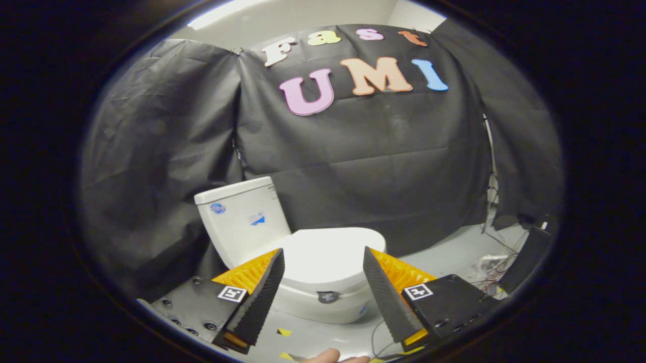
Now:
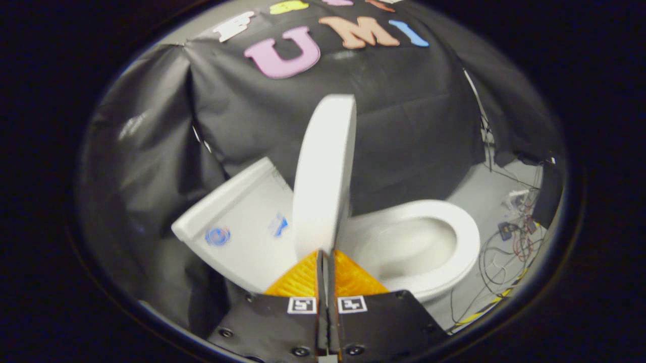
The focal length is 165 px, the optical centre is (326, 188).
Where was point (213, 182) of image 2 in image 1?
[233, 179]
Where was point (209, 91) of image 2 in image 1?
[250, 111]
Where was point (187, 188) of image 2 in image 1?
[214, 177]
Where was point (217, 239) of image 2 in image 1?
[216, 209]
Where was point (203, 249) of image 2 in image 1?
[206, 211]
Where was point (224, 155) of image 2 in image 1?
[247, 163]
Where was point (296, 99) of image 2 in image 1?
[307, 135]
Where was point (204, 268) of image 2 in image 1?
[200, 229]
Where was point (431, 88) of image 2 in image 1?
[429, 139]
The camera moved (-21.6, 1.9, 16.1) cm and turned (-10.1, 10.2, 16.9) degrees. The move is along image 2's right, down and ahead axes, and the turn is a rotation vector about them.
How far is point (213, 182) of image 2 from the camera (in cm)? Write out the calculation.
Same point in image 1: (233, 179)
Lens distortion: too large to triangulate
Estimated depth ≈ 51.9 cm
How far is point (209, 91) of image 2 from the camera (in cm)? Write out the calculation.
Same point in image 1: (250, 111)
Lens distortion: too large to triangulate
Estimated depth ≈ 46.5 cm
